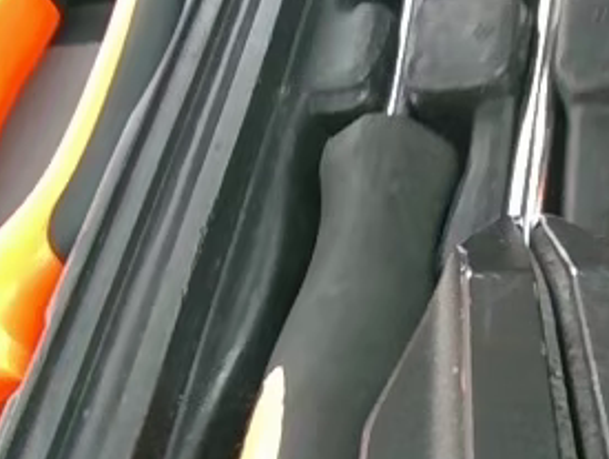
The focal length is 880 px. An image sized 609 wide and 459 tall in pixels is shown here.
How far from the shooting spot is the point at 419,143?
0.123 metres

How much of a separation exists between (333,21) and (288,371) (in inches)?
2.49

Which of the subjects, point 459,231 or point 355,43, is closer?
point 459,231

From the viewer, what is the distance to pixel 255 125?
13.2cm

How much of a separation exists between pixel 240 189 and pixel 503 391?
71mm

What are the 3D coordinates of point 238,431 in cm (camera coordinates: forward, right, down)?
(11.4, -0.8, 2.5)

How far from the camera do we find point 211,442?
0.368 feet

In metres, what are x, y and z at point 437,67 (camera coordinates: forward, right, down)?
(0.126, 0.019, -0.024)

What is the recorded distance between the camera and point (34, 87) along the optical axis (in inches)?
6.94

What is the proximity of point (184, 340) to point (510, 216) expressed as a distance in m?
0.044

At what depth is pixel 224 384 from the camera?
11.5 centimetres

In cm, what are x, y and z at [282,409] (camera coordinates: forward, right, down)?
(10.3, -0.2, 2.1)

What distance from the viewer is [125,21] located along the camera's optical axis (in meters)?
0.155

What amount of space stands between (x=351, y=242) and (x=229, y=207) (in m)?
0.021

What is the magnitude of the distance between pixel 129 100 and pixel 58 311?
1.55 inches

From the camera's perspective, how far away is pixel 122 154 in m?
0.135

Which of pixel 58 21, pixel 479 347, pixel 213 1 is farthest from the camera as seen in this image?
pixel 58 21

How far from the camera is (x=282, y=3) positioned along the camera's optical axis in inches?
5.58

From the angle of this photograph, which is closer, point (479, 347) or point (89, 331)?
point (479, 347)

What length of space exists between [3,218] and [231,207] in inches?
2.00

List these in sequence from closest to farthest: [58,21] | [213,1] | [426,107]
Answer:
[426,107], [213,1], [58,21]

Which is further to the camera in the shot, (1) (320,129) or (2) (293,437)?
(1) (320,129)

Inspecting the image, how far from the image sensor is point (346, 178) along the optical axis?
4.73 inches
